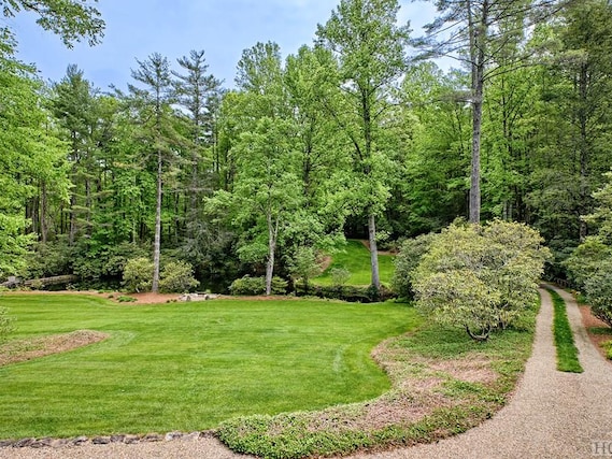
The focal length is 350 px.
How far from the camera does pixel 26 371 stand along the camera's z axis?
7.95 m

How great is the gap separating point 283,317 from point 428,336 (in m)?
5.35

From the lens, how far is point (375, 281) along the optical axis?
18551 mm

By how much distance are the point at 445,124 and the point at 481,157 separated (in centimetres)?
521

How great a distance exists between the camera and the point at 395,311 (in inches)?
573

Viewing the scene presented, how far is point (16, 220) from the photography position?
27.9 feet

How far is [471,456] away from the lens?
14.6ft

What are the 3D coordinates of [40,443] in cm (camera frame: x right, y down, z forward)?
(-374, 302, 514)

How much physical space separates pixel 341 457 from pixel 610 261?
411 inches

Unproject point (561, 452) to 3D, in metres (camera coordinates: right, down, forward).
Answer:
(3.27, 2.84, 4.40)

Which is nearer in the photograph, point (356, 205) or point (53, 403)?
point (53, 403)

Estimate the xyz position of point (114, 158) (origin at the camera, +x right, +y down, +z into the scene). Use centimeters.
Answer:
(-1594, -594, 3020)

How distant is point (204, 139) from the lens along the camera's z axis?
3208cm

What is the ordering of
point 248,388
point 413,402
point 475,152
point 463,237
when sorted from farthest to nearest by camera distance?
point 475,152
point 463,237
point 248,388
point 413,402

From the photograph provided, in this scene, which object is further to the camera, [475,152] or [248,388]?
[475,152]

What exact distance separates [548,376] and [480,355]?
4.80 feet

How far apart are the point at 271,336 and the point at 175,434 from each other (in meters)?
5.46

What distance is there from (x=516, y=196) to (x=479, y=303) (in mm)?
19181

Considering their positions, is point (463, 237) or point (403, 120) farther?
point (403, 120)

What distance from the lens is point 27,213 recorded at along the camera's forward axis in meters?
32.4

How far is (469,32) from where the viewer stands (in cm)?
1296

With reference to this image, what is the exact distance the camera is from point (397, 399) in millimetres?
5991

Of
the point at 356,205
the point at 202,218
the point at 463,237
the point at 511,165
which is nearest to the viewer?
the point at 463,237
